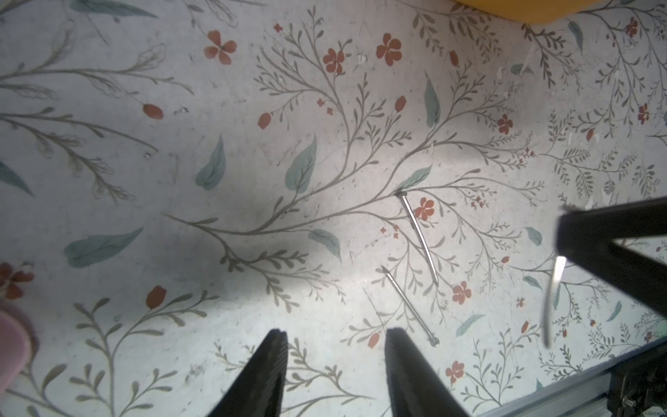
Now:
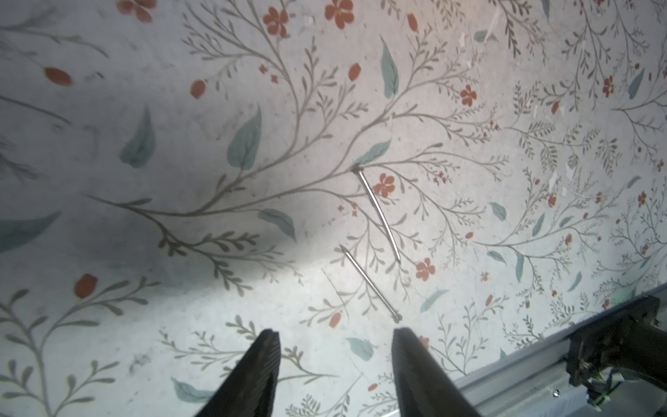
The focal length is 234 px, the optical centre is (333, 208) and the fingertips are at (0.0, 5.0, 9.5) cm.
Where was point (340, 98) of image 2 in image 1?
[387, 127]
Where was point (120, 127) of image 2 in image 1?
[197, 154]
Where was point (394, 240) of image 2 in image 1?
[432, 262]
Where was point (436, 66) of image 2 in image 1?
[475, 97]
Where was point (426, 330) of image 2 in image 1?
[461, 356]
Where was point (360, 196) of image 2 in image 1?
[401, 219]
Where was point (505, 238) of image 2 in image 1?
[541, 263]
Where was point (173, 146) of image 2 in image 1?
[240, 171]
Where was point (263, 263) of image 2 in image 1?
[310, 281]
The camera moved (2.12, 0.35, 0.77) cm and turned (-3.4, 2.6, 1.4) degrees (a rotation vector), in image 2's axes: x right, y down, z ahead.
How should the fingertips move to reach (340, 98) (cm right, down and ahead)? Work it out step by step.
Same point in image 1: (387, 127)
Lens distortion: small
With the camera's turn undone = (387, 127) rotated by (3.4, -2.6, -1.4) degrees = (375, 111)
Parallax in x = 375 - 340 = 35 px
Pixels from centre = 375 - 333 = 42 px
Depth = (focal length * move right - pixels from centre * move ahead) / parallax = (234 * 2.12 - 42 * 0.77) / 35 = (496.08 - 32.34) / 35 = 463.74 / 35 = 13.2 cm
Right of the camera: about 0.4 cm
Down from the camera: about -5.9 cm
From the fingertips = (right, down, depth) - fingertips = (0.4, -5.9, 13.2) - (0.0, 5.0, 9.5) = (0.4, -10.9, 3.7) cm
Is that point where the fingertips would close? no
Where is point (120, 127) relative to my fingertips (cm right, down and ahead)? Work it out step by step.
Same point in image 1: (197, 154)
Lens distortion: small
With the camera's turn undone = (197, 154) rotated by (3.4, -2.6, -1.4) degrees = (179, 141)
Parallax in x = 179 - 120 = 59 px
Pixels from centre = 179 - 333 = -154 px
Depth = (focal length * move right - pixels from centre * move ahead) / parallax = (234 * 2.12 - (-154) * 0.77) / 59 = (496.08 - (-118.58)) / 59 = 614.66 / 59 = 10.4 cm
Right of the camera: about -9.5 cm
Down from the camera: about -3.4 cm
From the fingertips = (right, down, depth) - fingertips = (-9.5, -3.4, 10.4) - (0.0, 5.0, 9.5) = (-9.5, -8.4, 0.9) cm
Is that point where the fingertips would close? no
